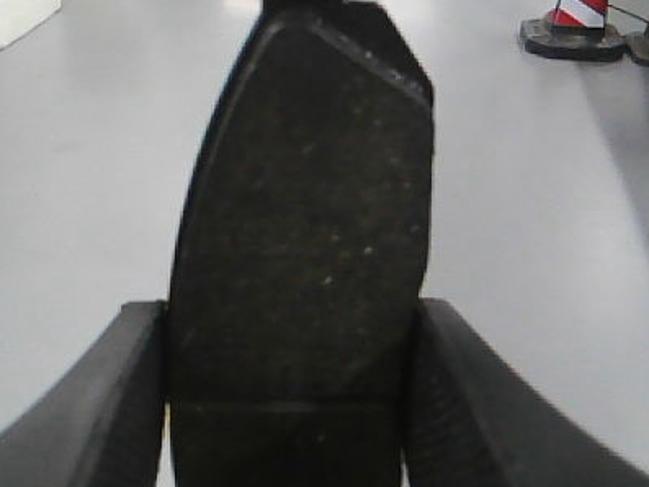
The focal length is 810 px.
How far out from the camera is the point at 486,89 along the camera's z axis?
9.290 feet

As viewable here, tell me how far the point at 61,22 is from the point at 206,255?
353.6cm

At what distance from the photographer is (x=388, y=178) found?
11.8cm

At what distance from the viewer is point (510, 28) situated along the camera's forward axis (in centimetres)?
337.6

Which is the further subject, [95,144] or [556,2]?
[556,2]

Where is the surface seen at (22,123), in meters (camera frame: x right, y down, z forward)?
(-0.960, -0.380, 2.500)

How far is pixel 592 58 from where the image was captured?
121.36 inches

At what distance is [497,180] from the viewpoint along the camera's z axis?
2274 mm

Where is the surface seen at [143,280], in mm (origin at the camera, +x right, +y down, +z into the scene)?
(-412, 84, 1828)

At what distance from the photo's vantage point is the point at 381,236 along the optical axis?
118 mm

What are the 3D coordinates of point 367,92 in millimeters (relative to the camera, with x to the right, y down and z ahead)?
(6, -22, 115)

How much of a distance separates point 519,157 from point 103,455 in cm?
239.9

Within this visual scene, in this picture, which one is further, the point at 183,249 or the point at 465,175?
the point at 465,175

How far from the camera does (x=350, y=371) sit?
12.1 centimetres

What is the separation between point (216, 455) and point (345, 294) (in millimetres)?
32

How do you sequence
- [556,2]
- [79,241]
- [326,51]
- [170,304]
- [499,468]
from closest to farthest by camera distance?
[499,468], [326,51], [170,304], [79,241], [556,2]

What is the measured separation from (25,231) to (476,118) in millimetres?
1440

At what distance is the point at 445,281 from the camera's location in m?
1.868

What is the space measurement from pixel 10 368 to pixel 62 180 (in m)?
0.748

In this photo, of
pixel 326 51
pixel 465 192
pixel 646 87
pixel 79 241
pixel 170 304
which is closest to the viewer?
pixel 326 51

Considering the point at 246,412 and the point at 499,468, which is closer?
the point at 499,468

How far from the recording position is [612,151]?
245.3 cm
